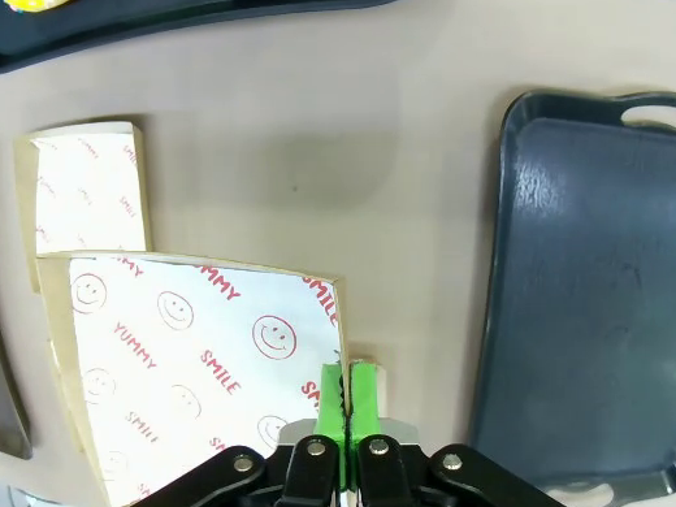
Measure the straight-line distance from the surface at (346, 39) to the box at (183, 347). Use cm. -> 24.8 cm
Work out whether the surface at (147, 154) or the box at (183, 347) is the more distant one. -> the surface at (147, 154)
Distance between the surface at (147, 154) and the surface at (194, 312) please
Use cm. -> 24.2 cm
Depth estimate for the surface at (511, 100), please. Use cm. -> 31.0 cm
Between the surface at (346, 39) and the surface at (46, 421), which is further from where the shot was taken? -> the surface at (46, 421)
Estimate the distance from the camera to the surface at (356, 176). Use cm. -> 34.1 cm
If I'm looking through this camera, how far away is the surface at (194, 312)? Use cm. -> 15.8 cm
What is the distance between the camera and the surface at (256, 304)? Use cm. -> 15.3 cm
